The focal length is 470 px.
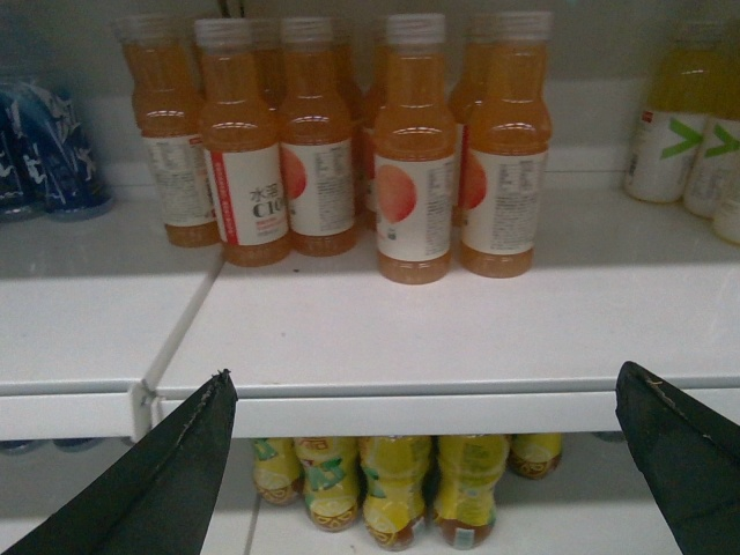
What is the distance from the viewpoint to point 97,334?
1.093ft

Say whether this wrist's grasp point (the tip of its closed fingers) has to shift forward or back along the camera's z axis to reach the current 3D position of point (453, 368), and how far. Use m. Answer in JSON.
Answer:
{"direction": "forward", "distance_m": 0.203}

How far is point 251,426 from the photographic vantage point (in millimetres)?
297

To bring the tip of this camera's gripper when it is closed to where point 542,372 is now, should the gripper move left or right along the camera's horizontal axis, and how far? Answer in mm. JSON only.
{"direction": "right", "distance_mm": 96}

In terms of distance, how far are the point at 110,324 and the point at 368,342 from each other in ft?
0.634

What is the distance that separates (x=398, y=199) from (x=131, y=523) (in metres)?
0.313

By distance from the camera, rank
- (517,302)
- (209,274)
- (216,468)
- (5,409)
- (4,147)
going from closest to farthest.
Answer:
(216,468), (5,409), (517,302), (209,274), (4,147)

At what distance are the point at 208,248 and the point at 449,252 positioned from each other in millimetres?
231

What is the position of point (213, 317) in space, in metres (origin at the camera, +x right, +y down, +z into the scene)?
(-0.129, 0.021, 0.361)

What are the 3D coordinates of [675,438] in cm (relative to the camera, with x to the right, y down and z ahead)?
(5.3, 2.7, 8.3)

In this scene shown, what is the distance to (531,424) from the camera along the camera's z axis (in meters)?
0.299

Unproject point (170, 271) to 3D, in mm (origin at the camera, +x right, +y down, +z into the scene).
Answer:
(-187, -18, 414)

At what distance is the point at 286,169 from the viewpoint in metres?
0.402

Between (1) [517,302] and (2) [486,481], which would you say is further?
(2) [486,481]

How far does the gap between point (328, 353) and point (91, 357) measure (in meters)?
0.158

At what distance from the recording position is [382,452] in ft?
1.352

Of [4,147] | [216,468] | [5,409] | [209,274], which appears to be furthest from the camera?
[4,147]

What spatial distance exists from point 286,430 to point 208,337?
0.094 meters

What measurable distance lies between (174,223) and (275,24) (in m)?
0.202

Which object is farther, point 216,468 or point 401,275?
point 401,275

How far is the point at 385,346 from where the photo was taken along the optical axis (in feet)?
1.068

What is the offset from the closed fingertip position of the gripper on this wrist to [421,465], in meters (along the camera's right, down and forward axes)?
(0.029, 0.139, 0.329)

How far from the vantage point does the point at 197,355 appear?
0.321 metres

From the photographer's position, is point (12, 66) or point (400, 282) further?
point (12, 66)

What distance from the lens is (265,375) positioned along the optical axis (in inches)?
11.86

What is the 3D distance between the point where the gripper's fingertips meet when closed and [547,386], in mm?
220

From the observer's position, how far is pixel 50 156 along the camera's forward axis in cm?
48.5
